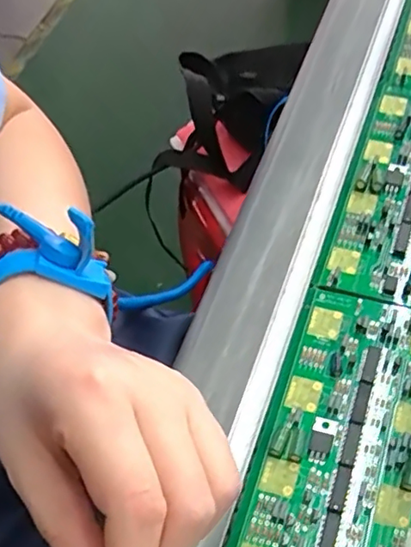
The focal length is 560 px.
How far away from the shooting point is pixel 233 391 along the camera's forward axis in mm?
243

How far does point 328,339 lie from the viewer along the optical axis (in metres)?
0.261

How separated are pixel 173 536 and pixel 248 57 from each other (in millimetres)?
658

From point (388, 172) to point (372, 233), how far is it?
4.3 cm

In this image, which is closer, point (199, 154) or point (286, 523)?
point (286, 523)

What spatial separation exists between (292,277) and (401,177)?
3.61 inches

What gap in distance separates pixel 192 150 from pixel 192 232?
138mm

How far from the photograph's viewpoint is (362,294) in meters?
0.274

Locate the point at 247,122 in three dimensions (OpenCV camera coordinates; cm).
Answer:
(5.0, -16.4, 66.6)

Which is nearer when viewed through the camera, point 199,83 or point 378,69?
point 378,69

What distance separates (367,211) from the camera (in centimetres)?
30.4

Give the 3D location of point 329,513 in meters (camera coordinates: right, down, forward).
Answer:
(0.050, 0.098, 0.211)

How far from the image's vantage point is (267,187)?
306 millimetres

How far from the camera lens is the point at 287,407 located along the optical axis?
0.799 ft

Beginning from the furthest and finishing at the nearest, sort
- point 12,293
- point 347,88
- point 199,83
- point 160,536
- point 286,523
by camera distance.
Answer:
point 199,83, point 347,88, point 12,293, point 286,523, point 160,536

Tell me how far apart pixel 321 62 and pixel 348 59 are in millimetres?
19

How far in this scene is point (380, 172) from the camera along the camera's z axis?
0.316 metres

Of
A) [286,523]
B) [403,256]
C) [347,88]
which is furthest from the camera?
[347,88]

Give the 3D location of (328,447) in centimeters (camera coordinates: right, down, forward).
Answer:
(5.2, 7.5, 22.7)

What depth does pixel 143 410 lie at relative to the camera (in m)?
0.172

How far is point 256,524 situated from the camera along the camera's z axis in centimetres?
21.5
